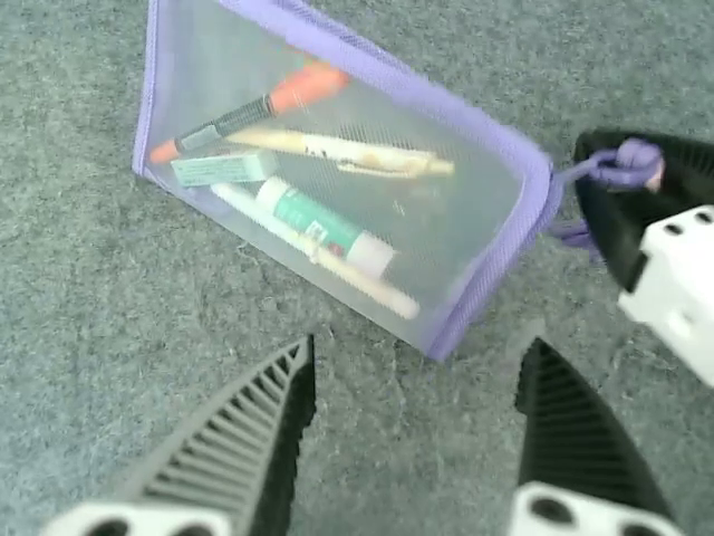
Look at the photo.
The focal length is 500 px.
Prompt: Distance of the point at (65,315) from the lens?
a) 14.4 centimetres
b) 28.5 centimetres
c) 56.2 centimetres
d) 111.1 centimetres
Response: b

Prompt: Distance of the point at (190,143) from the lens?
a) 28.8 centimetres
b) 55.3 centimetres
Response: a

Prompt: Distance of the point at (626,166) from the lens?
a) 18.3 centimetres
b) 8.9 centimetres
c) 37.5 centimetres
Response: a

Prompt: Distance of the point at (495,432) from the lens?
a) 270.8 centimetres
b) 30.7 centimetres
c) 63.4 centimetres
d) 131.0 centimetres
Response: b

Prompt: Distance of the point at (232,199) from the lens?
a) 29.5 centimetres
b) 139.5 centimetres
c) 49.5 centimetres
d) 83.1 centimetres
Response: a

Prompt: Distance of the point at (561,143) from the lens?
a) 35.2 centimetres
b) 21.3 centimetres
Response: a

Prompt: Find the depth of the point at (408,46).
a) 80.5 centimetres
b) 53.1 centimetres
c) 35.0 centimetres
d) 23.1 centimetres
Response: c

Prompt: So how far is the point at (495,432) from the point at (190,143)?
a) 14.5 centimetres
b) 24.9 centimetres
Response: b

